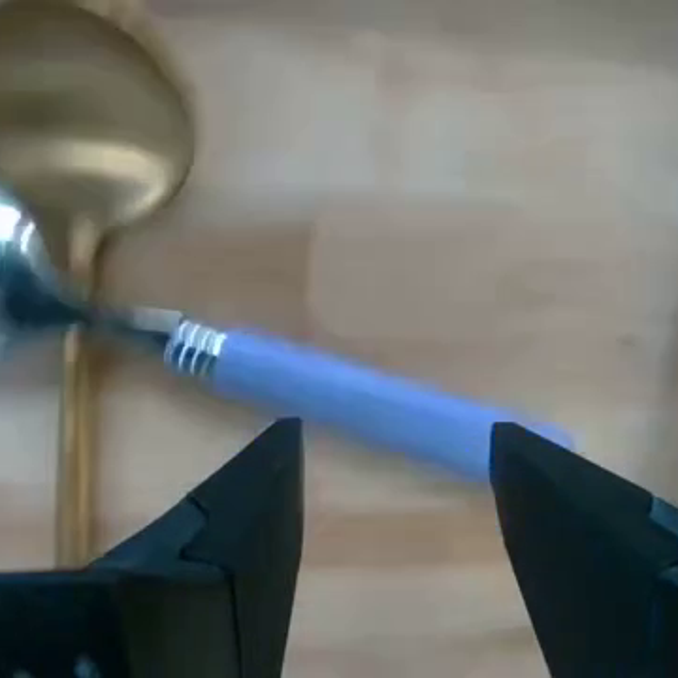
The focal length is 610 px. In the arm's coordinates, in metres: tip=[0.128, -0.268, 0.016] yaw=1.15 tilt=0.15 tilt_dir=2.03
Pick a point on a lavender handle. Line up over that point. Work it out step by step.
Lavender handle: at (272, 373)
Going straight down, the gripper lands at: (396, 400)
Error right in the image ≈ -0.025 m
Error up in the image ≈ 0.007 m
Image right, in the arm's axes = (cos(yaw), sin(yaw)) = (cos(1.15), sin(1.15)) = (0.408, 0.913)
Image up, in the arm's axes = (-sin(yaw), cos(yaw)) = (-0.913, 0.408)
Move = error right × image right + error up × image up = -0.025 × (0.408, 0.913) + 0.007 × (-0.913, 0.408) = (-0.017, -0.020) m
New position = tip + move = (0.128, -0.268) + (-0.017, -0.020) = (0.111, -0.288) m
Length of the move = √((-0.017)² + (-0.020)²) = 0.026 m
Lined up already (within 0.02 m)? 0.026 ≥ 0.02, so no
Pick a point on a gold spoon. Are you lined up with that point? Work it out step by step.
Gold spoon: at (63, 91)
Going straight down, the gripper lands at: (396, 400)
Error right in the image ≈ -0.060 m
Error up in the image ≈ 0.061 m
Image right, in the arm's axes = (cos(yaw), sin(yaw)) = (cos(1.15), sin(1.15)) = (0.408, 0.913)
Image up, in the arm's axes = (-sin(yaw), cos(yaw)) = (-0.913, 0.408)
Move = error right × image right + error up × image up = -0.060 × (0.408, 0.913) + 0.061 × (-0.913, 0.408) = (-0.080, -0.030) m
New position = tip + move = (0.128, -0.268) + (-0.080, -0.030) = (0.048, -0.298) m
Length of the move = √((-0.080)² + (-0.030)²) = 0.085 m
Lined up (within 0.02 m)? 0.085 ≥ 0.02, so no
